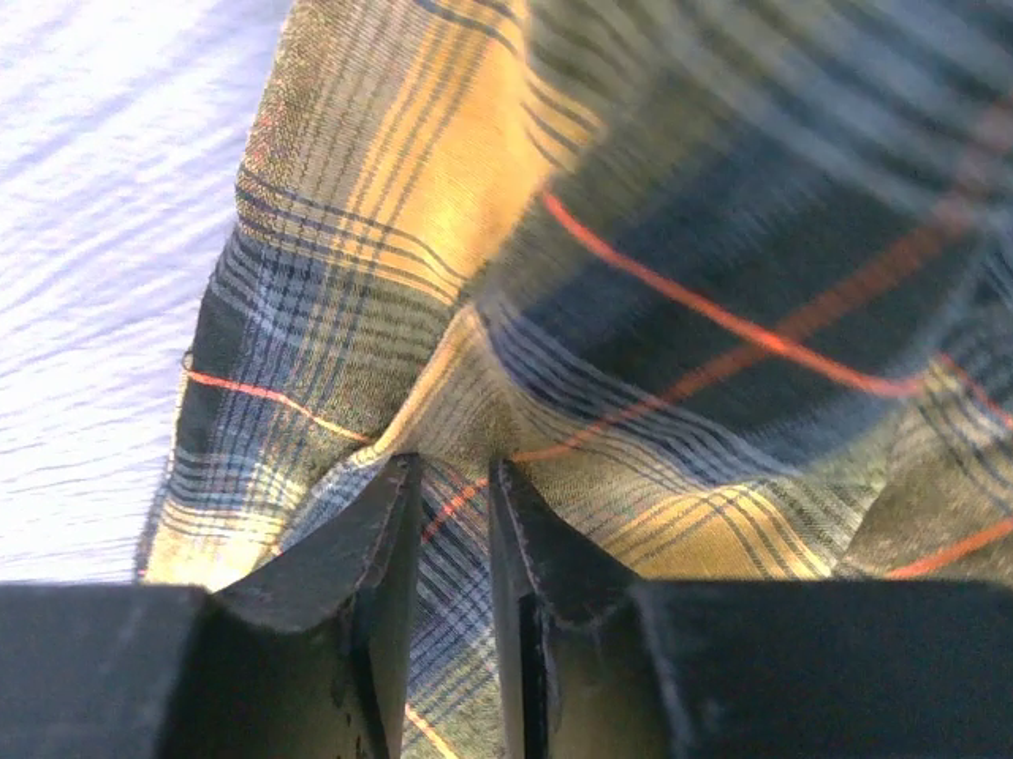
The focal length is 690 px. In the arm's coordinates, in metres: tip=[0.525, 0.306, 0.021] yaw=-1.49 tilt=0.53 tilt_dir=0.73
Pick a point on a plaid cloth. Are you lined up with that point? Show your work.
Plaid cloth: pixel (698, 252)
Where the gripper would land: (451, 470)
Error right in the picture ≈ 0.044 m
Error up in the picture ≈ 0.052 m
Picture right, in the arm's axes = (cos(yaw), sin(yaw)) = (cos(-1.49), sin(-1.49)) = (0.081, -0.997)
Picture up, in the arm's axes = (-sin(yaw), cos(yaw)) = (0.997, 0.081)
Move = error right × picture right + error up × picture up = 0.044 × (0.081, -0.997) + 0.052 × (0.997, 0.081) = (0.055, -0.040) m
New position = tip + move = (0.525, 0.306) + (0.055, -0.040) = (0.580, 0.266) m
Length of the move = √(0.055² + (-0.040)²) = 0.068 m
Lined up (within 0.02 m)? 0.068 ≥ 0.02, so no
